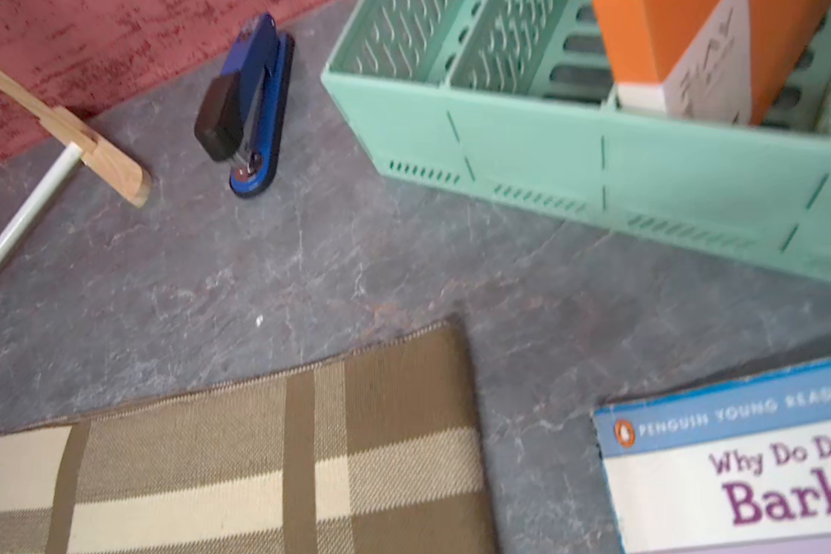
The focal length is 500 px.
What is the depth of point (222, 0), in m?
0.479
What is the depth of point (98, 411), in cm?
39.1
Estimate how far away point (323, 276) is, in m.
0.356
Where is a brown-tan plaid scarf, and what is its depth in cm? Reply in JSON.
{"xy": [294, 491], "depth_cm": 29.9}
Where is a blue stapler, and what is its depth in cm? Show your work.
Position in the image: (245, 101)
Opposite edges: (229, 186), (254, 18)
Size in the image = sqrt((254 - 229)^2 + (186 - 18)^2) = 170 px
Physical size: about 13.3 cm
Depth = focal length * physical size / size in the image = 500 * 13.3 / 170 = 39.1 cm
